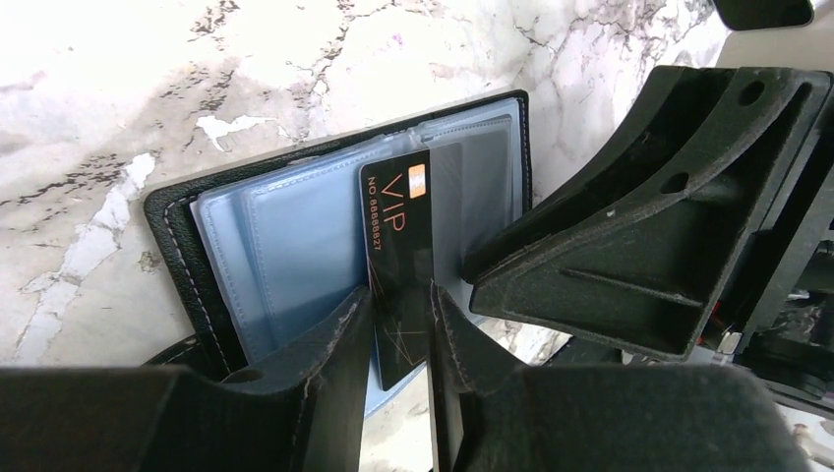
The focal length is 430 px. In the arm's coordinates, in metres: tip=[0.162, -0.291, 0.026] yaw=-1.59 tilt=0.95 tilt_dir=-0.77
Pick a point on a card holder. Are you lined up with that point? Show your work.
Card holder: at (212, 206)
Spot straight below the gripper: (390, 291)
Error right in the picture ~ -0.058 m
Error up in the picture ~ 0.036 m
Picture right, in the arm's axes = (cos(yaw), sin(yaw)) = (cos(-1.59), sin(-1.59)) = (-0.019, -1.000)
Picture up, in the arm's axes = (-sin(yaw), cos(yaw)) = (1.000, -0.019)
Move = error right * picture right + error up * picture up = -0.058 * (-0.019, -1.000) + 0.036 * (1.000, -0.019) = (0.037, 0.057) m
Target = tip + move = (0.162, -0.291) + (0.037, 0.057) = (0.199, -0.234) m
Distance to move = sqrt(0.037**2 + 0.057**2) = 0.068 m
Lined up (within 0.02 m)? 0.068 >= 0.02, so no
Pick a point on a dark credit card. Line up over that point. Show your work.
Dark credit card: at (394, 179)
Spot straight below the gripper: (390, 291)
Error right in the picture ~ 0.001 m
Error up in the picture ~ 0.040 m
Picture right, in the arm's axes = (cos(yaw), sin(yaw)) = (cos(-1.59), sin(-1.59)) = (-0.019, -1.000)
Picture up, in the arm's axes = (-sin(yaw), cos(yaw)) = (1.000, -0.019)
Move = error right * picture right + error up * picture up = 0.001 * (-0.019, -1.000) + 0.040 * (1.000, -0.019) = (0.040, -0.002) m
Target = tip + move = (0.162, -0.291) + (0.040, -0.002) = (0.202, -0.293) m
Distance to move = sqrt(0.040**2 + (-0.002)**2) = 0.040 m
Lined up before the move (within 0.02 m)? 0.040 >= 0.02, so no
